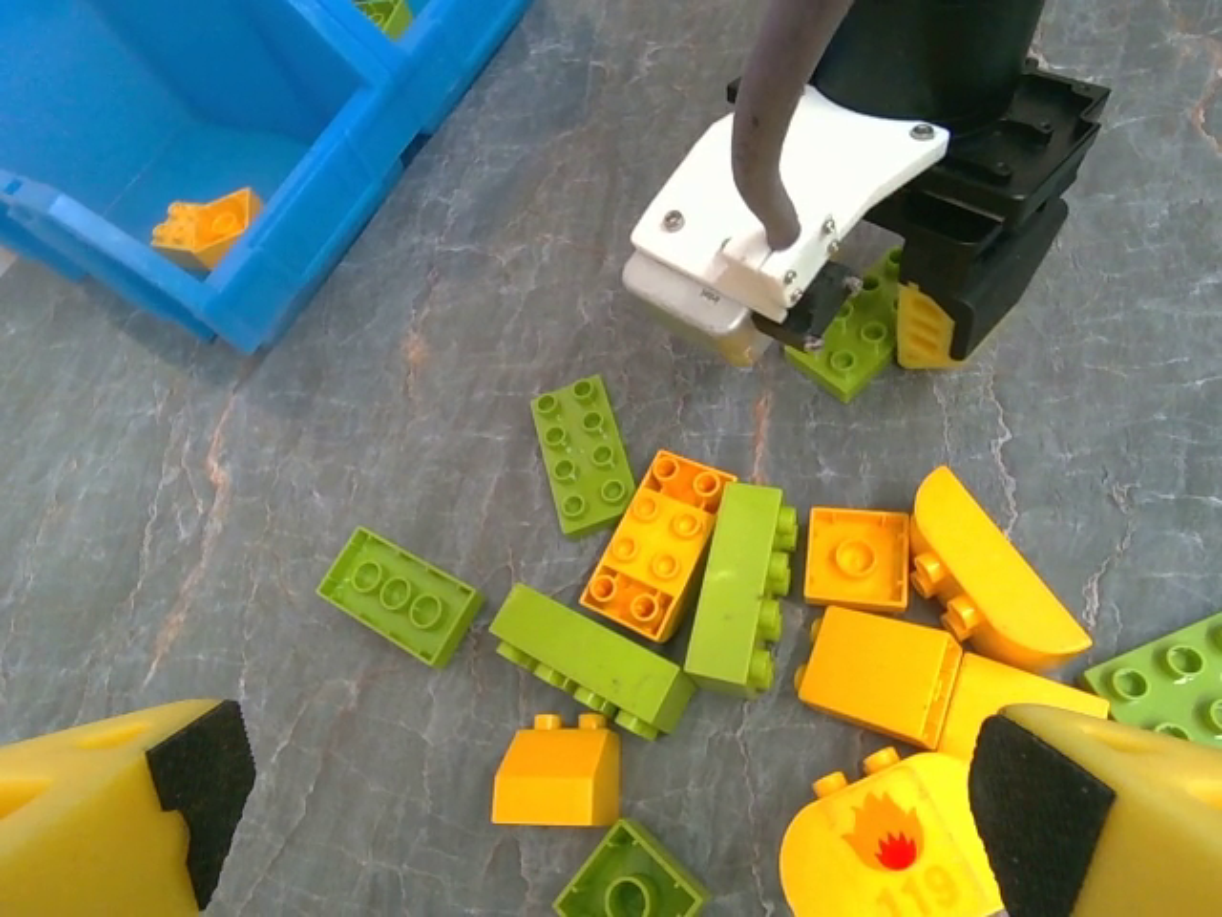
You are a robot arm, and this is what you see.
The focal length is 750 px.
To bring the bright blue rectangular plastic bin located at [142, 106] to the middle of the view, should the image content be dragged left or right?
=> right
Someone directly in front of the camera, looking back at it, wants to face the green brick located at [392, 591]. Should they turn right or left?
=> right
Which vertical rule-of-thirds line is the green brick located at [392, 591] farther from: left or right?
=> right
